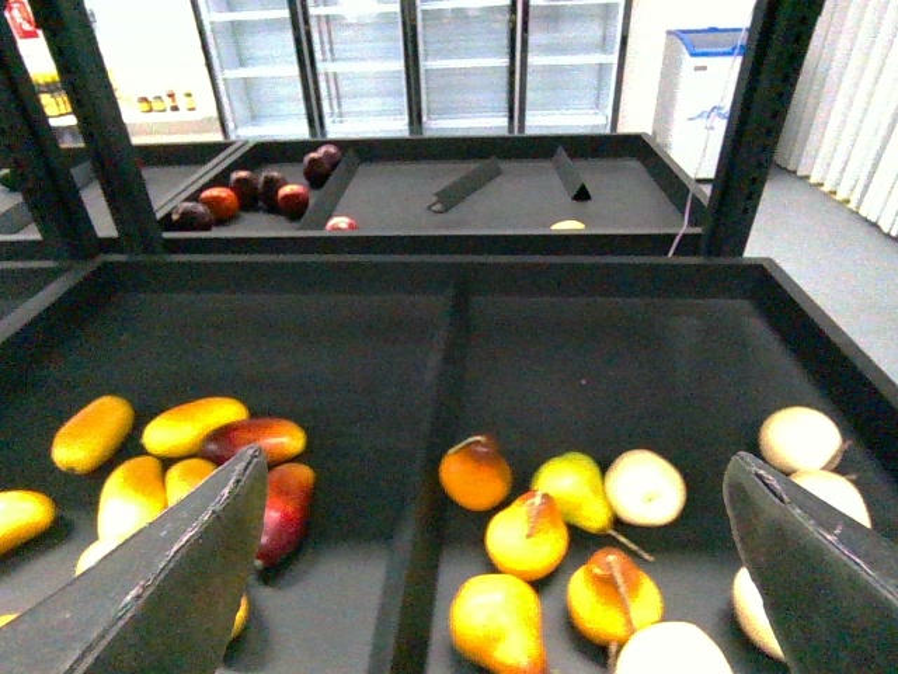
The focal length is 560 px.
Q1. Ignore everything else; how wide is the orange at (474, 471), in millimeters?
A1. ~71 millimeters.

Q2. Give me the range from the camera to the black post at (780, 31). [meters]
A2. ~0.753 meters.

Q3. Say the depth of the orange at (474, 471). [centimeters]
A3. ~58.1 centimeters.

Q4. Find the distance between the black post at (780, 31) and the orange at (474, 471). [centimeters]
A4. ~72.2 centimeters.

